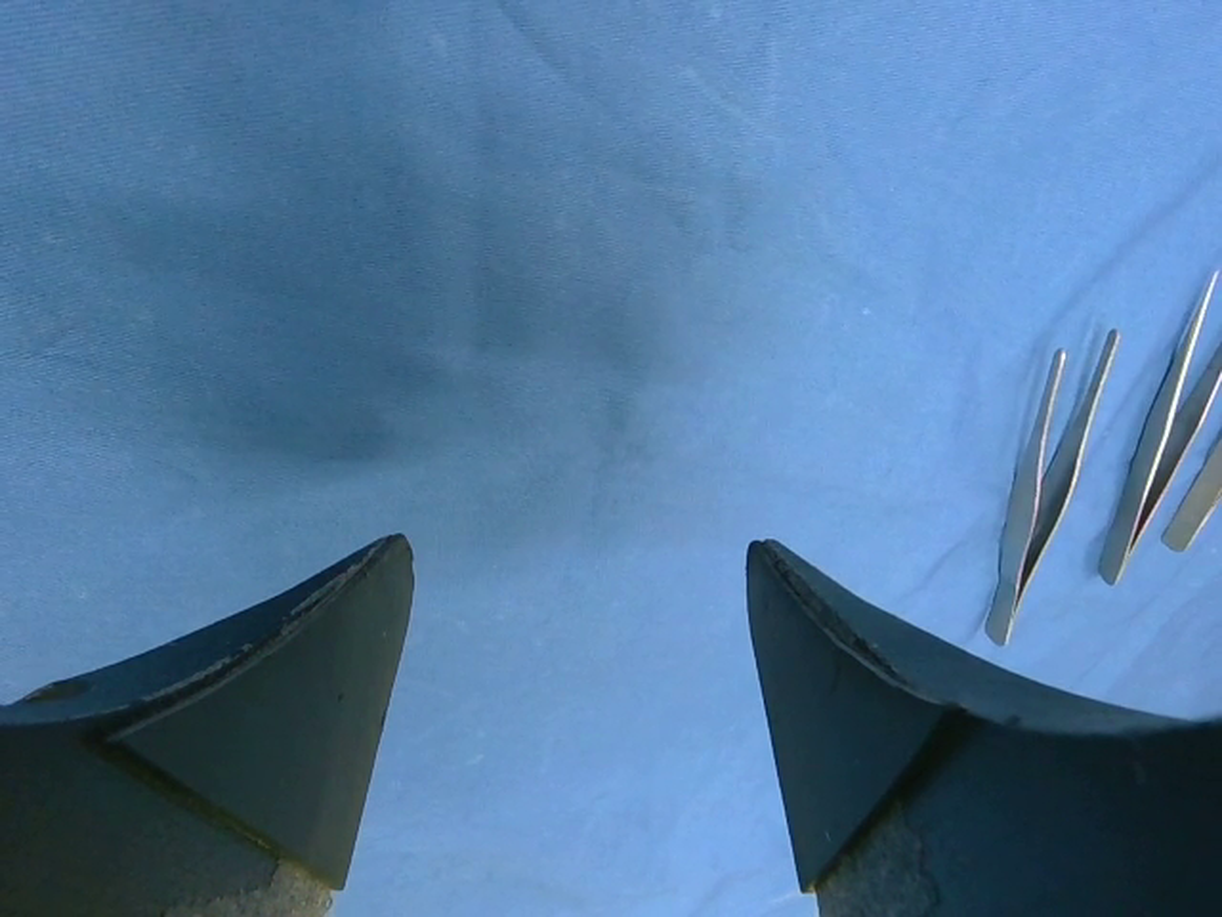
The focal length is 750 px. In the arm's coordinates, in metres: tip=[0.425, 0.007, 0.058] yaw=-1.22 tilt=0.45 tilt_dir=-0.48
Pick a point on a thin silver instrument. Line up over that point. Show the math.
Thin silver instrument: at (1169, 430)
Where the gripper would land: (534, 454)
Gap right in the picture ~ 0.228 m
Gap up in the picture ~ -0.038 m (measured in the arm's xy plane; from this camera angle, the point appears above the landing spot)
Picture right, in the arm's axes = (cos(yaw), sin(yaw)) = (cos(-1.22), sin(-1.22)) = (0.344, -0.939)
Picture up, in the arm's axes = (-sin(yaw), cos(yaw)) = (0.939, 0.344)
Move = gap right * picture right + gap up * picture up = 0.228 * (0.344, -0.939) + (-0.038) * (0.939, 0.344) = (0.043, -0.227) m
Target = tip + move = (0.425, 0.007) + (0.043, -0.227) = (0.468, -0.220) m
Distance to move = sqrt(0.043**2 + (-0.227)**2) = 0.231 m
Already lined up (within 0.02 m)? 0.231 >= 0.02, so no
